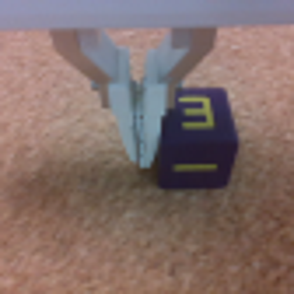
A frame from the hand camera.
| the purple block span across (centimetres) | 3 |
| the purple block span (centimetres) | 5 |
